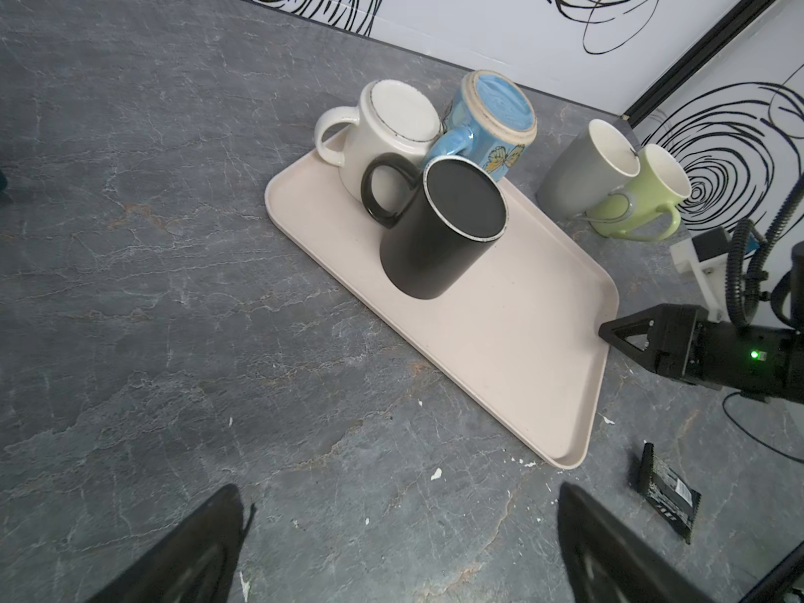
Input: If the gripper has to get away from the white mug located at [393, 122], which way should it move vertically in the image, down or up?
Output: down
Input: Which vertical direction in the image is the white mug located at [393, 122] from the black mug located at [454, 216]? Answer up or down.
Output: up
Input: In the direction the gripper is pointing, would moving 5.3 inches leave the fingertips short of the white mug located at [393, 122]? (yes/no)
Output: yes
Input: To line up with the black mug located at [454, 216], should the gripper sidestep left or right?
Output: right
